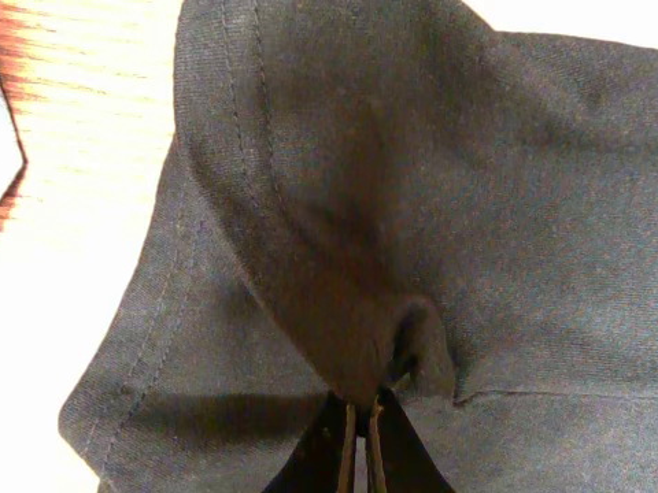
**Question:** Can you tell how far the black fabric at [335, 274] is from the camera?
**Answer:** Approximately 11.5 cm.

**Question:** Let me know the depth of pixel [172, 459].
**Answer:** Approximately 12.6 cm.

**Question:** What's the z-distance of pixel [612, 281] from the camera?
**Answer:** Approximately 10.6 cm.

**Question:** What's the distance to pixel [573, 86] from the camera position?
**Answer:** Approximately 9.9 cm.

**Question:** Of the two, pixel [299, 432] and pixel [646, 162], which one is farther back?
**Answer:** Pixel [299, 432].

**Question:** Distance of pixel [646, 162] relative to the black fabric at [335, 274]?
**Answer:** Approximately 8.0 cm.

